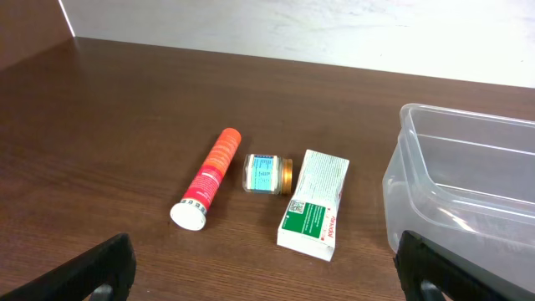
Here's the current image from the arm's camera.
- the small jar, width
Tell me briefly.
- I'd say 2.0 in.
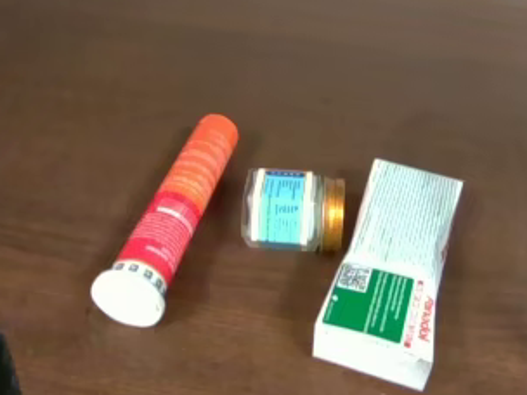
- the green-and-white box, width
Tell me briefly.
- I'd say 1.7 in.
